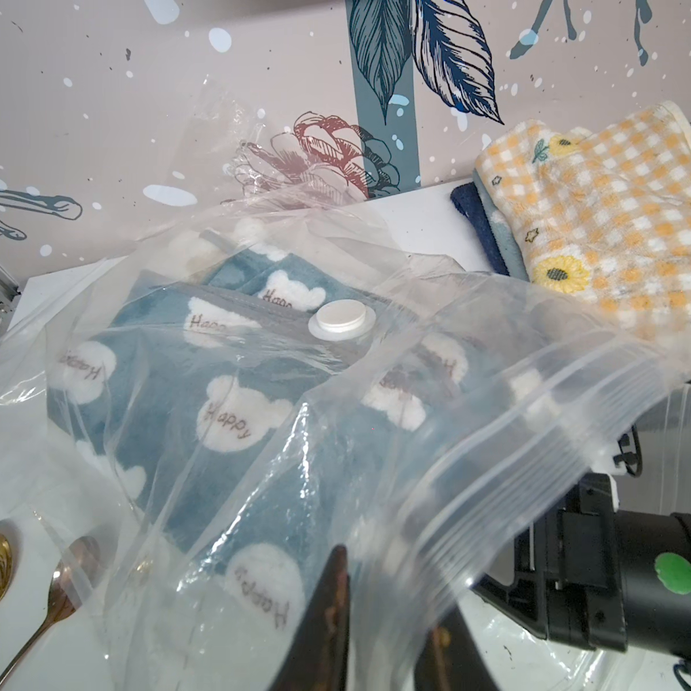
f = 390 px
Give me the fingertip distance to the yellow checked cloth located at <630, 234>.
A) 0.37 metres B) 0.18 metres C) 0.08 metres
-> A
